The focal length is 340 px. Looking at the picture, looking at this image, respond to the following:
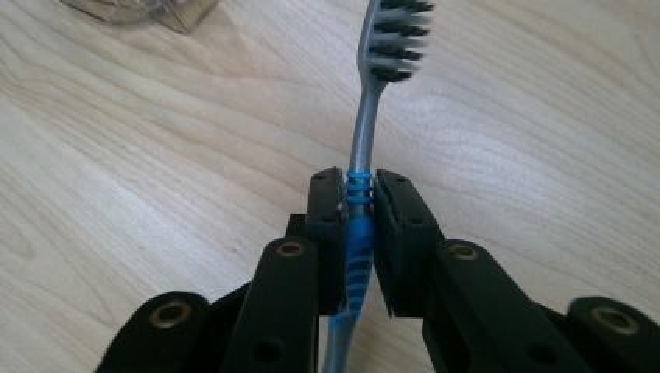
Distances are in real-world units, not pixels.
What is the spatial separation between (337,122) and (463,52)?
0.064 meters

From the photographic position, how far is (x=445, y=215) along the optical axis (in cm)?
14.3

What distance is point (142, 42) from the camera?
0.504 feet

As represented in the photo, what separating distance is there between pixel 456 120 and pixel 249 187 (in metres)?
0.094

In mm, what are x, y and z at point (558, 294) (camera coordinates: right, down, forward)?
(94, 45, 139)

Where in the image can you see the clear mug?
(145,11)

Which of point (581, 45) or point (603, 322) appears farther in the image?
point (581, 45)

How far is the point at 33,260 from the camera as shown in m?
0.146

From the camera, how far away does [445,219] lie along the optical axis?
0.468ft

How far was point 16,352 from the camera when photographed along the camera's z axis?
0.143 metres

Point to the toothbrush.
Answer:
[366,148]

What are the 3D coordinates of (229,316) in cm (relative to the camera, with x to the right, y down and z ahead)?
(-2.0, 2.5, 6.6)

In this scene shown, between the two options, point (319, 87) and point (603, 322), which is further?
point (319, 87)

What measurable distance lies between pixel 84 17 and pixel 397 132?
0.153 metres

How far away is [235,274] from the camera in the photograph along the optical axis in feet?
0.469

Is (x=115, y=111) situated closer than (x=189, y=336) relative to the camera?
No

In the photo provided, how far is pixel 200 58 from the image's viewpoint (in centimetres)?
15.2

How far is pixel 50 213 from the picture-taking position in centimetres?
14.8

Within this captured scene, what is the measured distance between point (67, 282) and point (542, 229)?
0.204 meters
